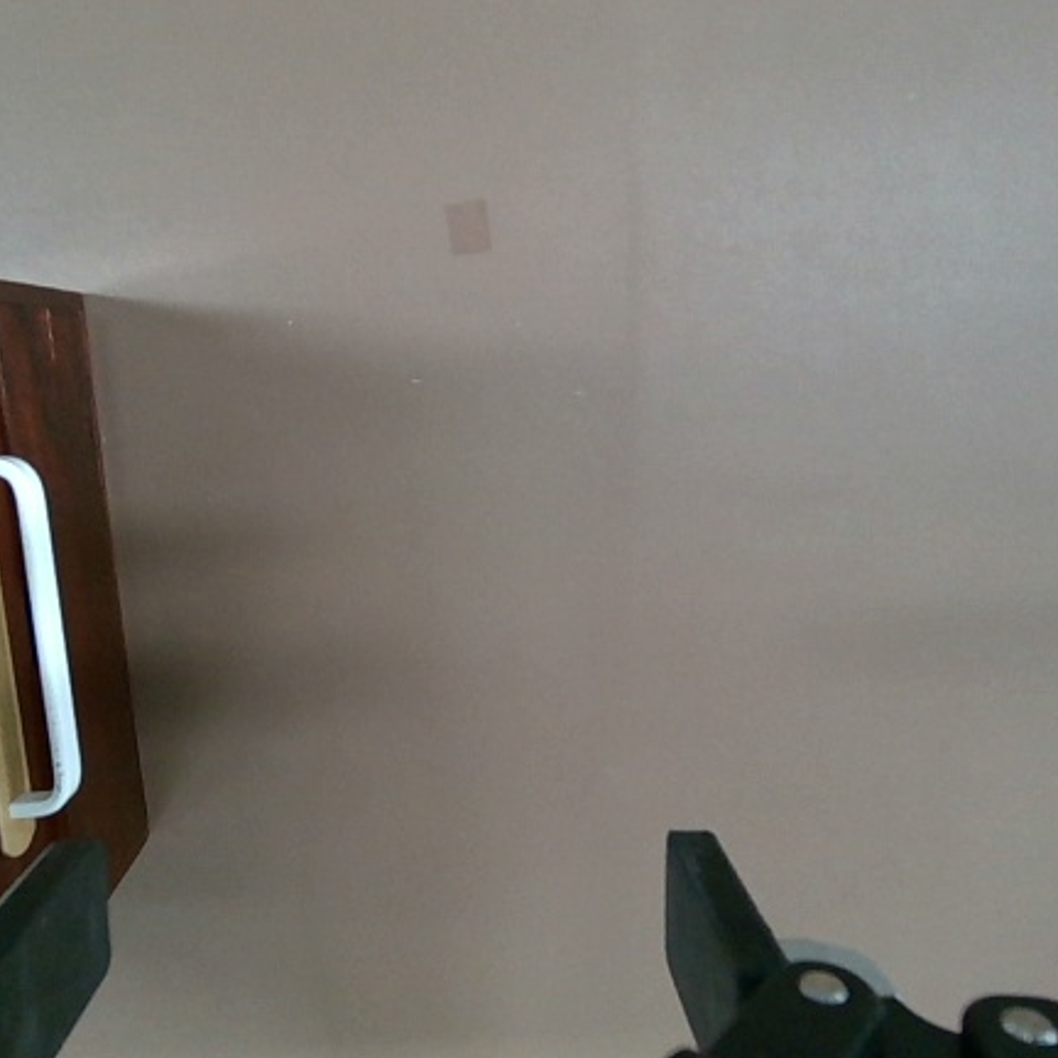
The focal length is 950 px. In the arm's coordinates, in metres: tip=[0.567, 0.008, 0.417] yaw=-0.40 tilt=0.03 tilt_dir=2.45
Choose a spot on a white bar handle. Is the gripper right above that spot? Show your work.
White bar handle: at (50, 635)
Spot straight below the gripper: (449, 480)
Gap right in the image ≈ -0.181 m
Gap up in the image ≈ -0.050 m
Image right, in the arm's axes = (cos(yaw), sin(yaw)) = (cos(-0.40), sin(-0.40)) = (0.921, -0.389)
Image up, in the arm's axes = (-sin(yaw), cos(yaw)) = (0.389, 0.921)
Move = gap right × image right + gap up × image up = -0.181 × (0.921, -0.389) + (-0.050) × (0.389, 0.921) = (-0.186, 0.024) m
Goal = tip + move = (0.567, 0.008) + (-0.186, 0.024) = (0.381, 0.032) m
Length of the move = √((-0.186)² + 0.024²) = 0.188 m
Lined up (within 0.02 m)? 0.188 ≥ 0.02, so no
